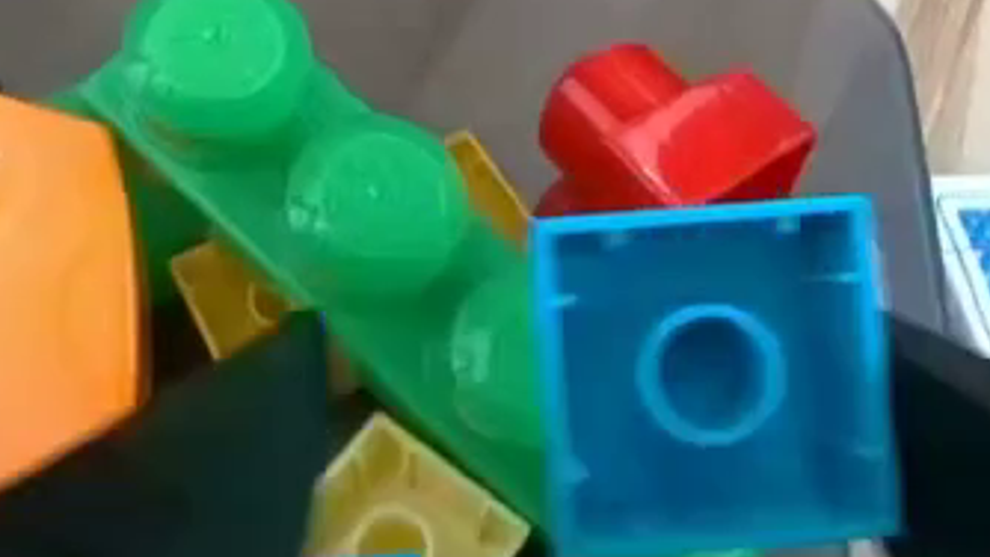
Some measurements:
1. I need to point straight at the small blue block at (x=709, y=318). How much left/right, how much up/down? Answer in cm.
0.9 cm to the right, 1.1 cm up.
